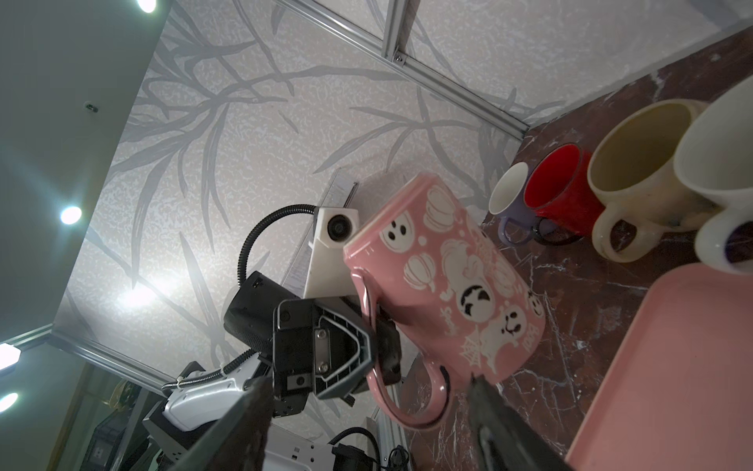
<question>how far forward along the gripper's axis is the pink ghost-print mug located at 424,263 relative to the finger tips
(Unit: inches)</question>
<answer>Around 2.6 inches to go.</answer>
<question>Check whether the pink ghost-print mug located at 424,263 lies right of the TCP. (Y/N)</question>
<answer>Y.</answer>
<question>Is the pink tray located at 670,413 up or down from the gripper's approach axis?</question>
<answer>Go down.</answer>
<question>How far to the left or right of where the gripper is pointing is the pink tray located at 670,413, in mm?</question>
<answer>242 millimeters to the right, approximately.</answer>
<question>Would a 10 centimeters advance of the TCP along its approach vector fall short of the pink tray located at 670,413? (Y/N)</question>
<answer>N.</answer>
